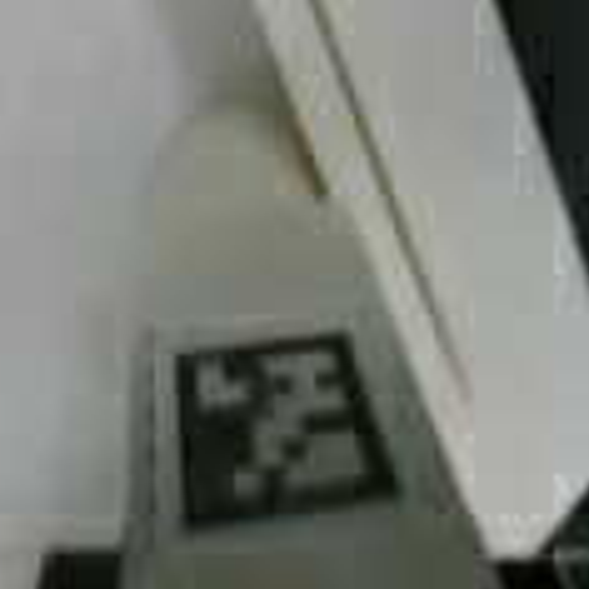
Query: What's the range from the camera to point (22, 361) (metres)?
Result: Estimated at 0.139 m.
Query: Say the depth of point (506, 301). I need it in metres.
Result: Close to 0.121 m.
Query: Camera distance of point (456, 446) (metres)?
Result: Its depth is about 0.125 m.
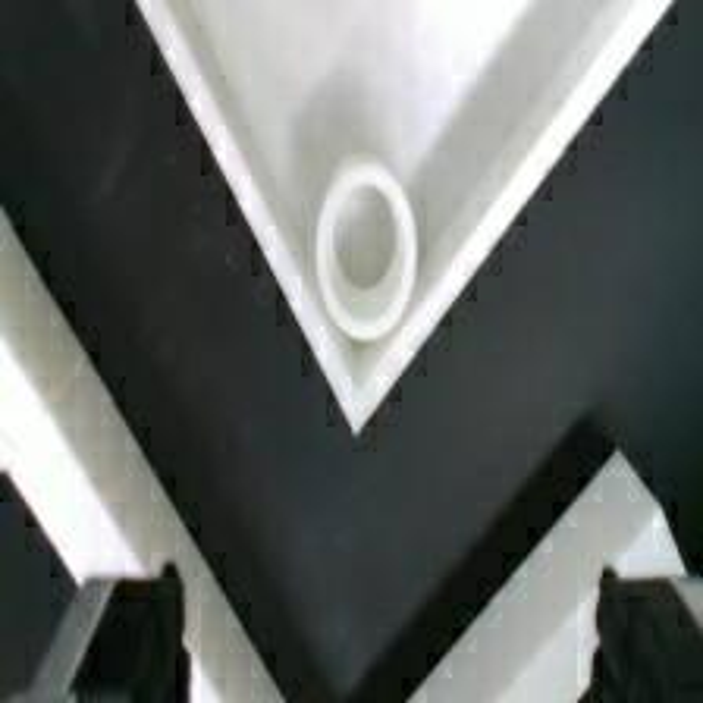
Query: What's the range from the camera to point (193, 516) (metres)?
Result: Estimated at 0.200 m.
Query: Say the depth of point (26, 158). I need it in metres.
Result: Close to 0.175 m.
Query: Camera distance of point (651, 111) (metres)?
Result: Its depth is about 0.182 m.
